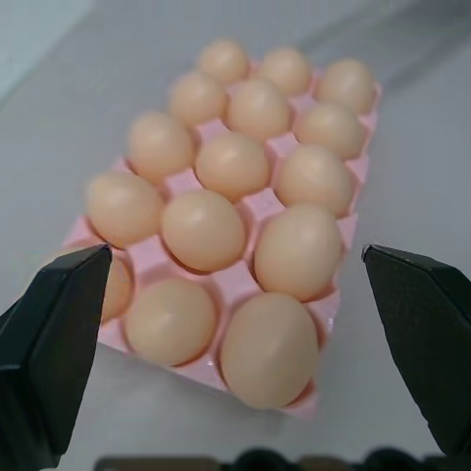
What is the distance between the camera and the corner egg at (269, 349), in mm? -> Close to 142 millimetres.
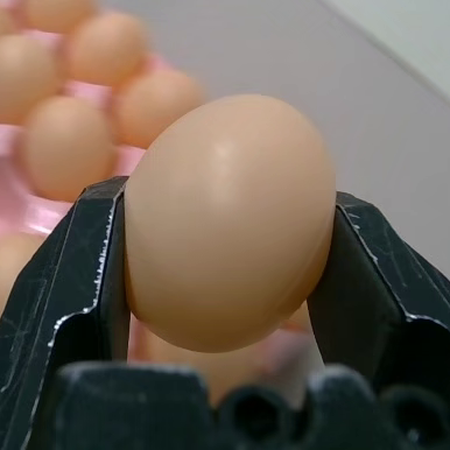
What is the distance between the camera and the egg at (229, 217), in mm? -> Close to 69 millimetres.
